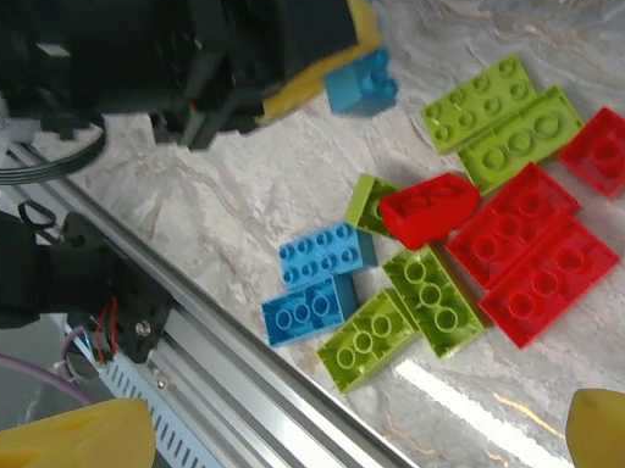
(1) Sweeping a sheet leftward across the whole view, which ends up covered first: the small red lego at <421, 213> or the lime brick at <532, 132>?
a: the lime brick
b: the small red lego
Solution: a
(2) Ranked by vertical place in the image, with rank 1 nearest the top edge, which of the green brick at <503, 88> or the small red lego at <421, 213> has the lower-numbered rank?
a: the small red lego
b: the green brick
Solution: b
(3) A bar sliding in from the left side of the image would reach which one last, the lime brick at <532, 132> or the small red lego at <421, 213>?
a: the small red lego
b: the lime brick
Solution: b
